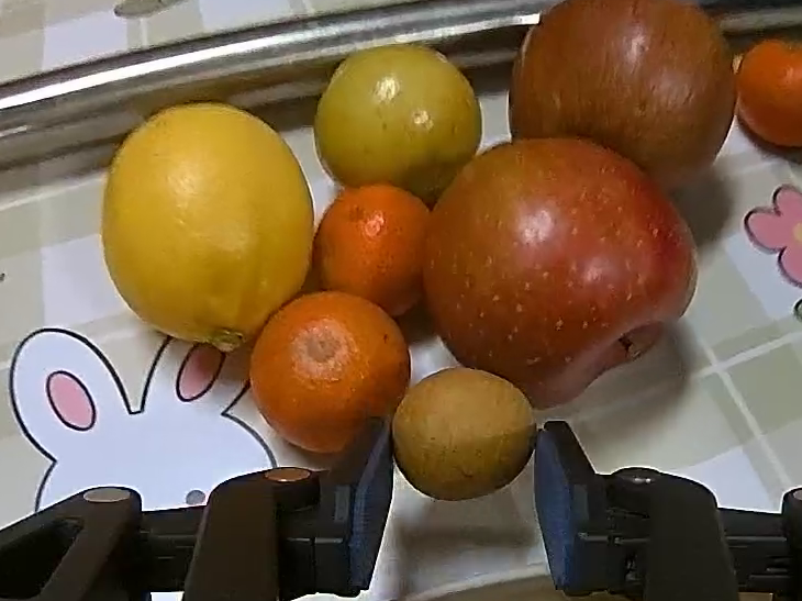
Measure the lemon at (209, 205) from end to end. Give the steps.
Physical size ≈ 6.2 cm
Edges: (194, 343), (221, 103)
Size in the image = √((221 − 194)² + (343 − 103)²) = 242 px
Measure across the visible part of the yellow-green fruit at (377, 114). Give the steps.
Physical size ≈ 4.8 cm
Edges: (318, 103), (481, 136)
Size in the image = √((481 − 318)² + (136 − 103)²) = 166 px
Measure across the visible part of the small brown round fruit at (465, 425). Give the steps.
Physical size ≈ 2.3 cm
Edges: (465, 368), (465, 500)
Size in the image = 500 − 368 = 132 px
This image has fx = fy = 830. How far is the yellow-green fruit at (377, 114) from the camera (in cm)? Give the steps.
Distance from the camera = focal length × physical size ÷ size in the image = 830 × 4.8 ÷ 166 = 24.0 cm
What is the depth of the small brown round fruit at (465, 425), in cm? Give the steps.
Distance from the camera = focal length × physical size ÷ size in the image = 830 × 2.3 ÷ 132 = 14.5 cm
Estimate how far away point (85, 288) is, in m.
0.226
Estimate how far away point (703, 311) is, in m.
0.233
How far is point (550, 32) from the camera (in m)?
0.227
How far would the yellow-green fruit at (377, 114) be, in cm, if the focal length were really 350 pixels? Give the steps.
Distance from the camera = focal length × physical size ÷ size in the image = 350 × 4.8 ÷ 166 = 10.1 cm
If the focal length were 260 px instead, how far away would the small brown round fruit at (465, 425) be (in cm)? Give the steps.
Distance from the camera = focal length × physical size ÷ size in the image = 260 × 2.3 ÷ 132 = 4.5 cm
